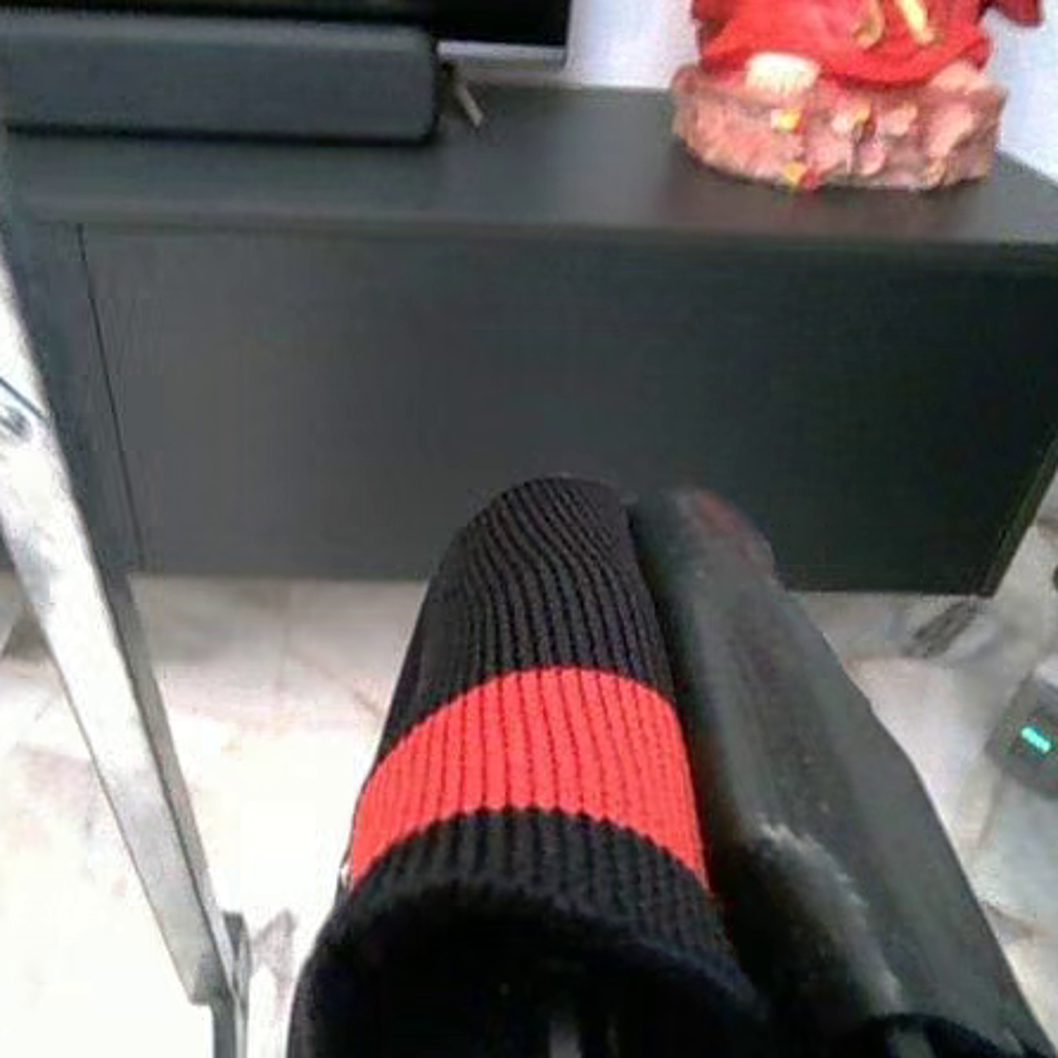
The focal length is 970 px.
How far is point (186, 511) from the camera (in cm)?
81.2
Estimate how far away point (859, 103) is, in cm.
75.0
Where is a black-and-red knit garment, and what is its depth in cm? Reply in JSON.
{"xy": [527, 855], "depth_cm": 6.2}
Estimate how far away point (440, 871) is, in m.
0.06
